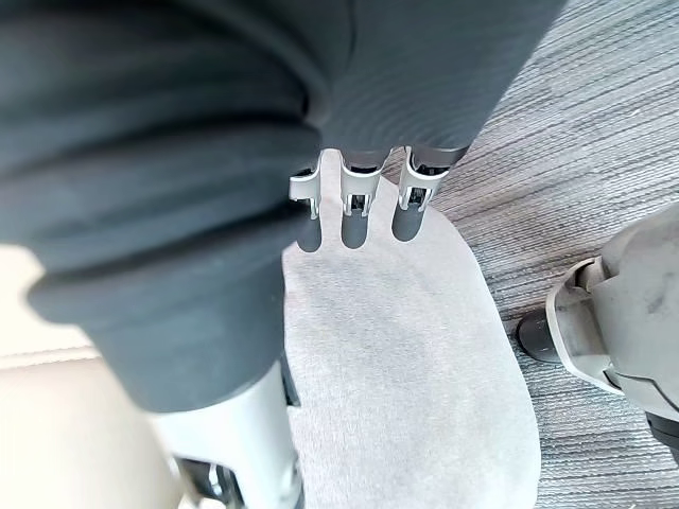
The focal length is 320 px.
Camera-to-point at (312,413) range? Answer: 8.0 inches or so.
Would the point at (413,352) be farther from the viewpoint than the point at (344,409)? Reply YES or NO. Answer: YES
How far is the point at (355,50) from me, looking through this camera? Answer: I'd estimate 2.1 inches.
How far does the point at (404,346) lie from the point of view of this shot? Answer: I'd estimate 9.7 inches.
how far between the point at (386,145) and the point at (413,352) Answer: I get 7.8 inches.
what depth is the point at (476,373) at Answer: The point at (476,373) sits about 11.2 inches away.
